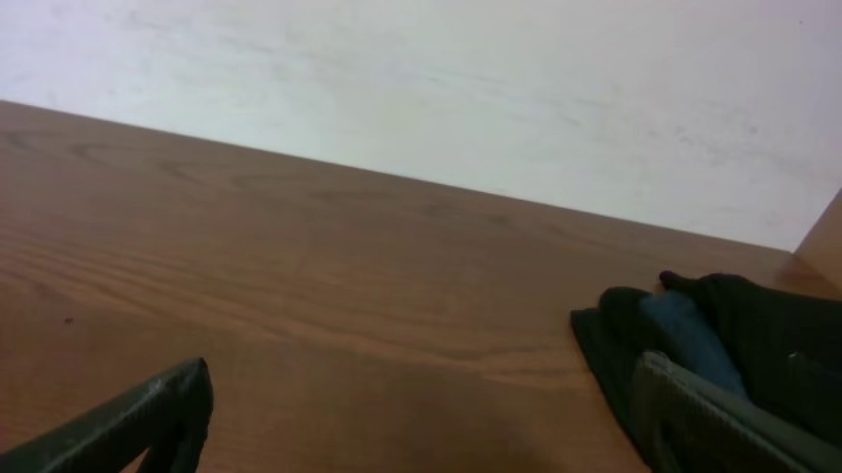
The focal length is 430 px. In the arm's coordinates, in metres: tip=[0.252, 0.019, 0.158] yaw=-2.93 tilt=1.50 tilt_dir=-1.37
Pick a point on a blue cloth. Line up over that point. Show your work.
Blue cloth: at (671, 309)
Going straight down, the gripper lands: below the picture
Gap right in the picture ≈ 0.260 m
Gap up in the picture ≈ 0.249 m
Picture right, in the arm's axes = (cos(yaw), sin(yaw)) = (cos(-2.93), sin(-2.93)) = (-0.978, -0.210)
Picture up, in the arm's axes = (-sin(yaw), cos(yaw)) = (0.210, -0.978)
Move = gap right * picture right + gap up * picture up = 0.260 * (-0.978, -0.210) + 0.249 * (0.210, -0.978) = (-0.202, -0.298) m
Goal = tip + move = (0.252, 0.019) + (-0.202, -0.298) = (0.050, -0.279) m
Distance to move = sqrt((-0.202)^2 + (-0.298)^2) = 0.360 m
Lined up before moving (within 0.02 m)? 0.360 >= 0.02, so no
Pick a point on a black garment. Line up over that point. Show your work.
Black garment: at (776, 327)
Going straight down, the gripper lands: below the picture
Gap right in the picture ≈ 0.337 m
Gap up in the picture ≈ 0.221 m
Picture right, in the arm's axes = (cos(yaw), sin(yaw)) = (cos(-2.93), sin(-2.93)) = (-0.978, -0.210)
Picture up, in the arm's axes = (-sin(yaw), cos(yaw)) = (0.210, -0.978)
Move = gap right * picture right + gap up * picture up = 0.337 * (-0.978, -0.210) + 0.221 * (0.210, -0.978) = (-0.283, -0.287) m
Goal = tip + move = (0.252, 0.019) + (-0.283, -0.287) = (-0.031, -0.268) m
Distance to move = sqrt((-0.283)^2 + (-0.287)^2) = 0.403 m
Lined up before moving (within 0.02 m)? 0.403 >= 0.02, so no
